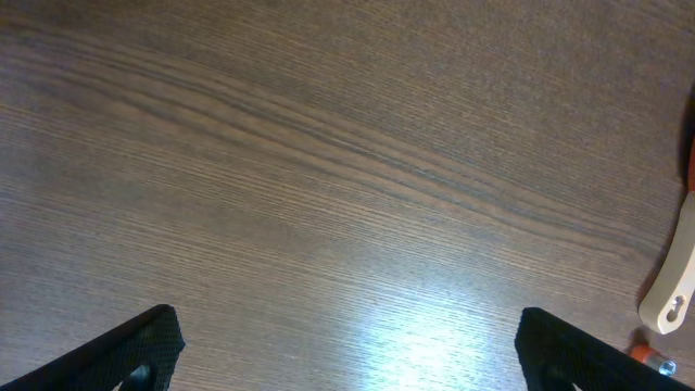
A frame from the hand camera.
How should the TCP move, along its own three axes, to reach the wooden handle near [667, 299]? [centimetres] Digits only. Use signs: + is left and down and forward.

(-25.2, 11.7, 14.5)

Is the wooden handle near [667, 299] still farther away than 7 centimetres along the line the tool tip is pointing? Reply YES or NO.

YES

